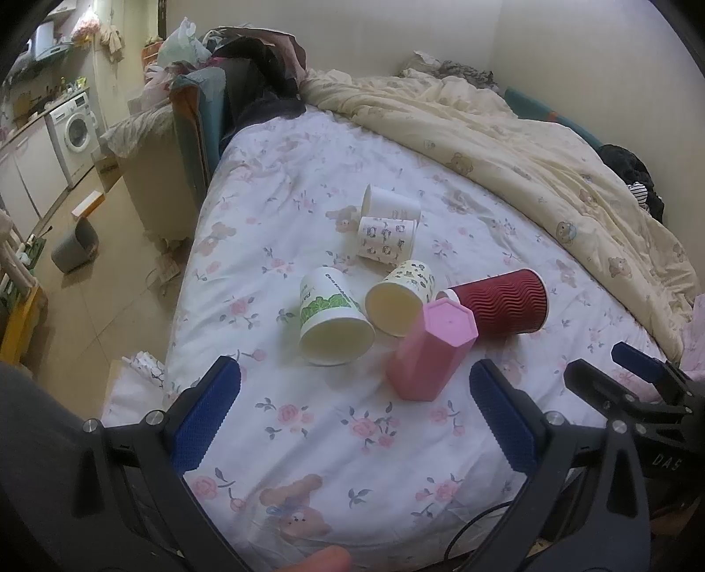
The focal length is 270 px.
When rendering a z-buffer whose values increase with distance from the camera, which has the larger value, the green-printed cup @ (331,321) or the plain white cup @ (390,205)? The plain white cup
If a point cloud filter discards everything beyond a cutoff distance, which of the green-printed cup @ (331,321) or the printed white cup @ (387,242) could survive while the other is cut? The green-printed cup
